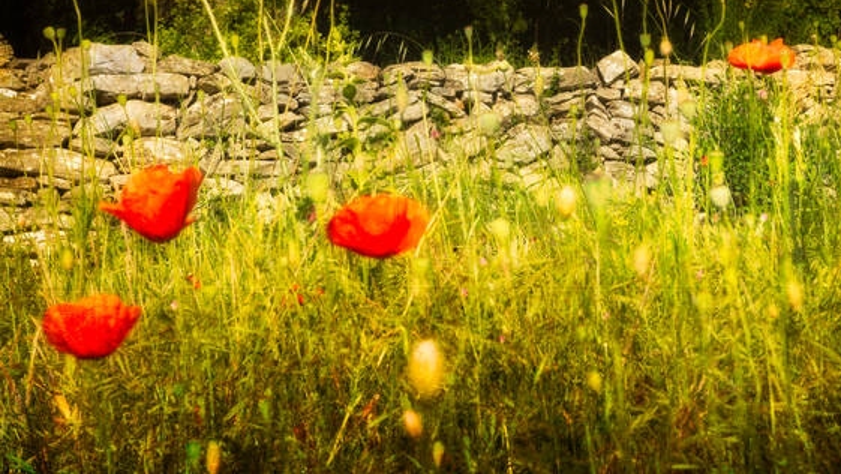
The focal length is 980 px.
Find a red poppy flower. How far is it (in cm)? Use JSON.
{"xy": [158, 201], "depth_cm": 73.0}
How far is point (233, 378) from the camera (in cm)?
73.9
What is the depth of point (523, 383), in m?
0.736
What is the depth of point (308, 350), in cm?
75.7
